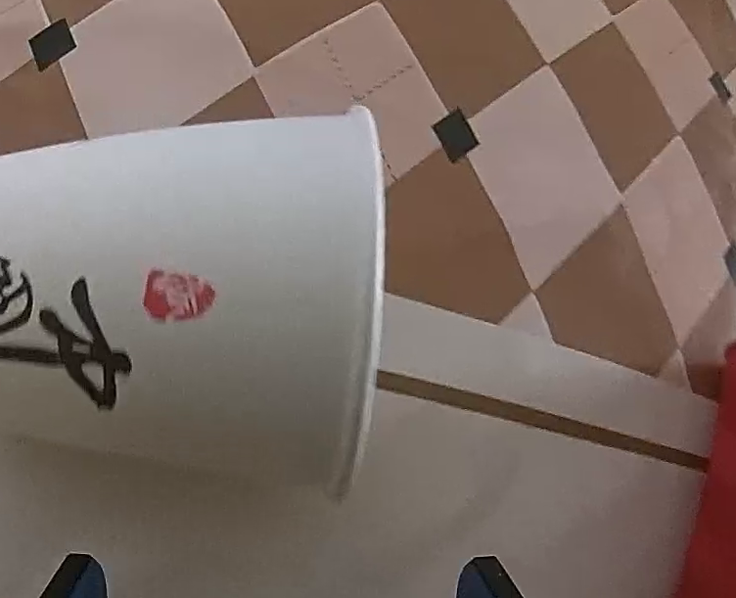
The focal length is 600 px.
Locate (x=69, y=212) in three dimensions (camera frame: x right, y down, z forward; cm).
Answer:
(-4.4, -1.4, 8.3)

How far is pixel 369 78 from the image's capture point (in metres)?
0.172

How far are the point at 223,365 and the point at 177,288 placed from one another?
0.042 feet

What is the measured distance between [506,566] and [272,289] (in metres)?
0.115

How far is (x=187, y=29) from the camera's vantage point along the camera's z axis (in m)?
0.160

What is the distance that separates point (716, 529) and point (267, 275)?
14.9cm

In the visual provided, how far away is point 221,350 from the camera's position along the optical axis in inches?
3.23

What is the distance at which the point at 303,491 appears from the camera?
14.2 centimetres

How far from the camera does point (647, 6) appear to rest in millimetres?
220

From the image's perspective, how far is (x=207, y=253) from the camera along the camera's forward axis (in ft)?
0.267

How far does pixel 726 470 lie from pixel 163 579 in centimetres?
16.1

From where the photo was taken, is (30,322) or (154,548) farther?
(154,548)

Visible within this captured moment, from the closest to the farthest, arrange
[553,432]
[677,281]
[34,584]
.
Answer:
[34,584]
[553,432]
[677,281]

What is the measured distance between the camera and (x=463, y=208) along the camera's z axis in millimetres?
170

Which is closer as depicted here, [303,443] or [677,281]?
[303,443]

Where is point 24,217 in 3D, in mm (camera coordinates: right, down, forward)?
(-52, -15, 82)

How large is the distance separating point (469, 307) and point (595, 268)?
0.048m

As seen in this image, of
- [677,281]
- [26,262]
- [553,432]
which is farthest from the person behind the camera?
[677,281]

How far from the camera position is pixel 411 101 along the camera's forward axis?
174mm

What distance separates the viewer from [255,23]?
0.546 ft

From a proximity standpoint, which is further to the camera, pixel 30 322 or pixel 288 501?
pixel 288 501

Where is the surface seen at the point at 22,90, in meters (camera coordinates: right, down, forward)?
(-0.093, -0.064, 0.144)

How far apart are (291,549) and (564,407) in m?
0.087
